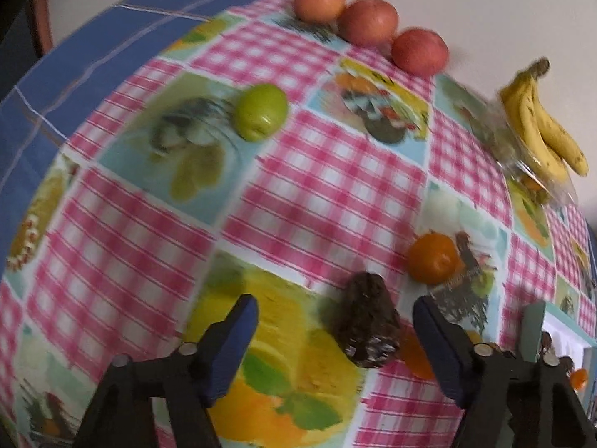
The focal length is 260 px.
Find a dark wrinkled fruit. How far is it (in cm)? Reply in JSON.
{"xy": [368, 325], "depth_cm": 12.6}
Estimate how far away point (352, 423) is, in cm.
12.7
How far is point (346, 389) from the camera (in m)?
0.135
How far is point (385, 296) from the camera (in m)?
0.142
